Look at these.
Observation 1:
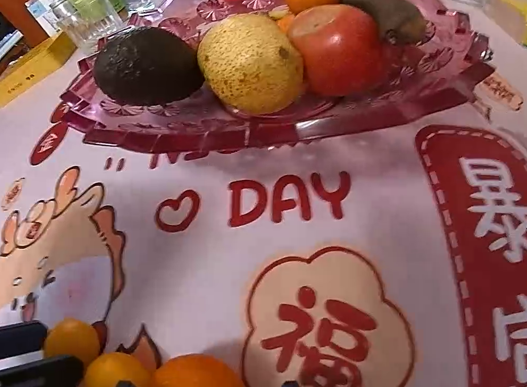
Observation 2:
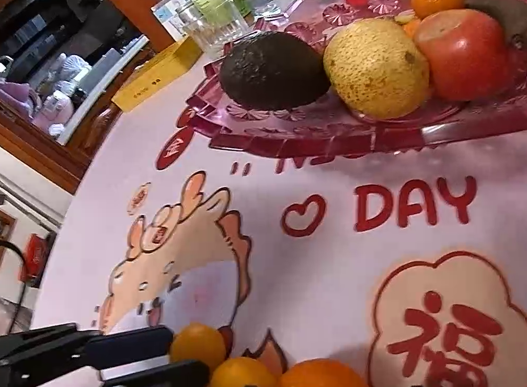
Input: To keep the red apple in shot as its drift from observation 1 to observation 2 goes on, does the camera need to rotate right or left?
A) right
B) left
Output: A)
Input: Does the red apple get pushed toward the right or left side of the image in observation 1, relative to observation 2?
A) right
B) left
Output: B)
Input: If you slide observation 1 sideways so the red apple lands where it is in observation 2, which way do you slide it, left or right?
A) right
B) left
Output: A)
